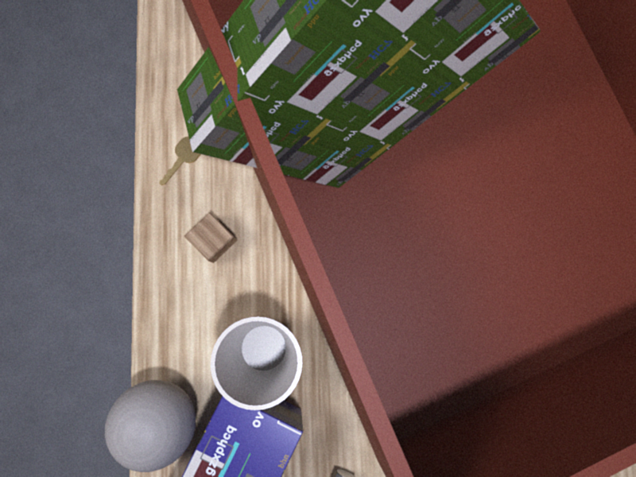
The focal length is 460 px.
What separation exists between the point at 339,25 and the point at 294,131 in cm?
9.4

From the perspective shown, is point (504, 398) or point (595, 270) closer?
point (504, 398)

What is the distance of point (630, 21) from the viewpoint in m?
0.443

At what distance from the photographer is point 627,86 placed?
474mm

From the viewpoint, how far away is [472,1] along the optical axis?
281 millimetres

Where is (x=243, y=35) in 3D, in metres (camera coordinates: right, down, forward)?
(-0.048, -0.132, 0.296)

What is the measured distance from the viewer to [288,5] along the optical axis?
26.8 cm

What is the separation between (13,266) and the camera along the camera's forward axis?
1335mm

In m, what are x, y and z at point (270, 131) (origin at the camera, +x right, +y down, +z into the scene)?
(-0.035, -0.078, 0.334)

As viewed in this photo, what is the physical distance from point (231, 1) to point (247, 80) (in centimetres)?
24.7

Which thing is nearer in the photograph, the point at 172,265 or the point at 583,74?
the point at 172,265

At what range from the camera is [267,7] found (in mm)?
281

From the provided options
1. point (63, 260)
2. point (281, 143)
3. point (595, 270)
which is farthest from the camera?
point (63, 260)

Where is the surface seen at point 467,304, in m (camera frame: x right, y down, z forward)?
(0.149, 0.066, 0.457)

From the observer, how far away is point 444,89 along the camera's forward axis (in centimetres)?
35.4

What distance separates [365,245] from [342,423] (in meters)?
0.173

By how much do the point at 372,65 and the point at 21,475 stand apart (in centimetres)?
150.6

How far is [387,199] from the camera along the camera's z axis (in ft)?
1.525

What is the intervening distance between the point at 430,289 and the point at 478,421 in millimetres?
126

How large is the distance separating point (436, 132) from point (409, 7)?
22.0 centimetres

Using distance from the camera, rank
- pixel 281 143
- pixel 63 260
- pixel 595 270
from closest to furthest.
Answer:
pixel 281 143
pixel 595 270
pixel 63 260

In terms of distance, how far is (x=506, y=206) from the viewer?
47.1cm
